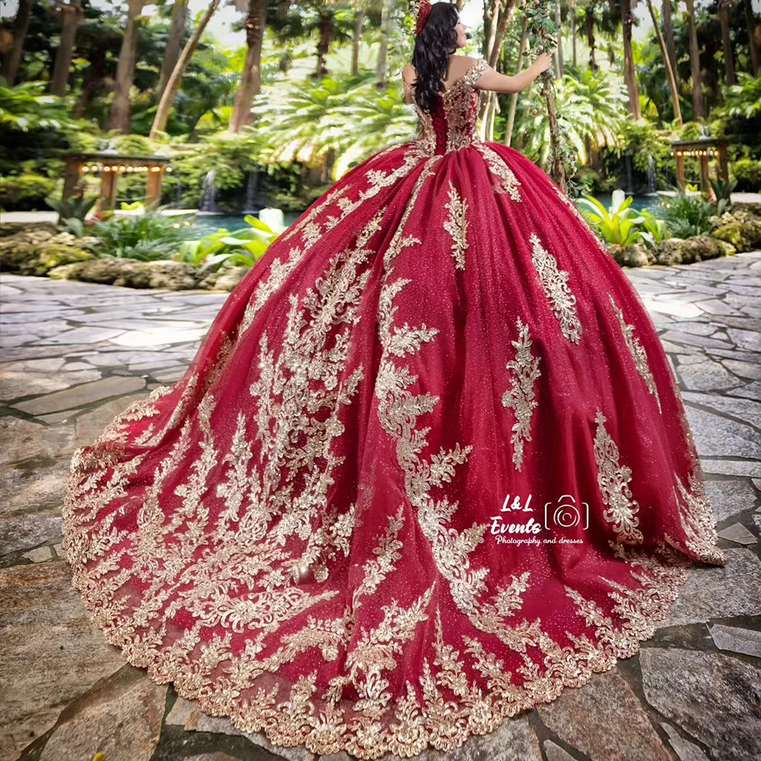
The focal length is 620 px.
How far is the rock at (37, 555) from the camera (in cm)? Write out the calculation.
Opposite edges: (23, 557), (50, 549)
Physical size ≈ 7.7 cm
Size in pixels = sqrt((50 - 23)^2 + (557 - 549)^2) = 28 px
Distance = focal length * physical size / size in pixels = 620 * 7.7 / 28 = 170.5 cm
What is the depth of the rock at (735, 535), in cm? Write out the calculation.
Opposite edges: (720, 531), (757, 542)
Physical size ≈ 10.9 cm
Size in pixels = sqrt((757 - 720)^2 + (542 - 531)^2) = 39 px
Distance = focal length * physical size / size in pixels = 620 * 10.9 / 39 = 173.3 cm
